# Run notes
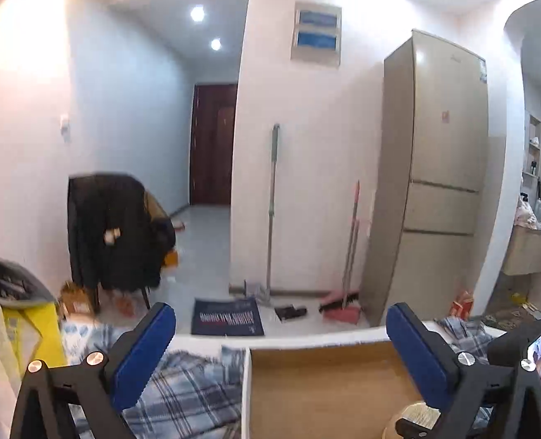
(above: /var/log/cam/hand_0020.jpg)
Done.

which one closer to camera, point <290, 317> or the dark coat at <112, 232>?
the dark coat at <112, 232>
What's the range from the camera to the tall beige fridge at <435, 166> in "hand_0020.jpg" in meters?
1.04 metres
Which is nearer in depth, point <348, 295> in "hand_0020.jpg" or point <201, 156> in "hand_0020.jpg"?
point <348, 295> in "hand_0020.jpg"
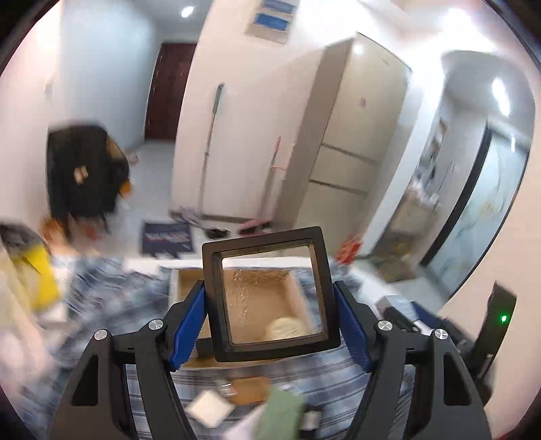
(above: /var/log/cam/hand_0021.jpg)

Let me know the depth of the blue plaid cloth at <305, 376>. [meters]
0.29 metres
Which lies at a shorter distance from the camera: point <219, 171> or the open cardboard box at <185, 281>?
the open cardboard box at <185, 281>
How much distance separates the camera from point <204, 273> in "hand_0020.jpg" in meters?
2.07 metres
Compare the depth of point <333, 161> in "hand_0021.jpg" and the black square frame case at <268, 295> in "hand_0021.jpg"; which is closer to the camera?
the black square frame case at <268, 295> in "hand_0021.jpg"
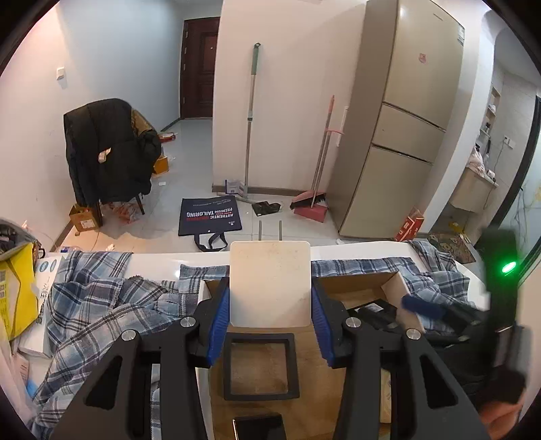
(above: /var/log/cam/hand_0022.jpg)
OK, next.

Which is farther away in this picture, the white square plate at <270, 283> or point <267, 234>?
point <267, 234>
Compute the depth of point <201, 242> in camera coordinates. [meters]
1.25 metres
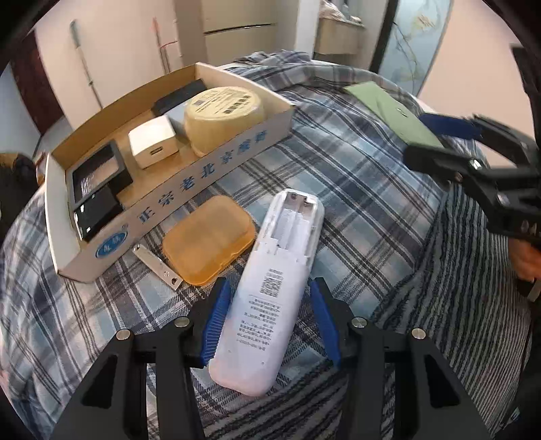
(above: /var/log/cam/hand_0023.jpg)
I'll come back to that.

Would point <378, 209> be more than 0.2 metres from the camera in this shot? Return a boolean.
false
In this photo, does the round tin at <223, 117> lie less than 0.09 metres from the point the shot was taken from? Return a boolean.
false
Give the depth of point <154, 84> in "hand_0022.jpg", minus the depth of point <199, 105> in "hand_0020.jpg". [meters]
-1.77 metres
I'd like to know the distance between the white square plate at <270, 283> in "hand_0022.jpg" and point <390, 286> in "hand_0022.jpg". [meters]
0.21 metres
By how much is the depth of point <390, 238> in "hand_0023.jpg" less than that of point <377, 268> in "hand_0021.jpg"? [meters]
1.77 metres
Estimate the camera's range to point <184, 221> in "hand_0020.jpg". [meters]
3.41 metres
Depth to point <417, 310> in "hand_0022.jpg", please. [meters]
0.17 metres
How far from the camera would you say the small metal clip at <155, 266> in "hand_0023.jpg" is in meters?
0.13 metres
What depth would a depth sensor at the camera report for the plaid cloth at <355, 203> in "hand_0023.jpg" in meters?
0.16 metres
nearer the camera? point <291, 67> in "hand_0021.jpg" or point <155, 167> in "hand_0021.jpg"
point <291, 67> in "hand_0021.jpg"
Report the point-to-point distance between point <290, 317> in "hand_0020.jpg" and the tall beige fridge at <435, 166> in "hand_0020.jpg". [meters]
1.23 metres
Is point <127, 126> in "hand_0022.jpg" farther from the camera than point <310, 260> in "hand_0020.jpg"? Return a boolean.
false
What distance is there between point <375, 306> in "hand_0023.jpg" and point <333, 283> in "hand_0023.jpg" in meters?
0.04 metres
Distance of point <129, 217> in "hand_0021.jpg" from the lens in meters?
1.55 metres
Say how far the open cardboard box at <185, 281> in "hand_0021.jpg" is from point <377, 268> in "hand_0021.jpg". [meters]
2.02 metres
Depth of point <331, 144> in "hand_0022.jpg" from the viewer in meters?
1.40 metres
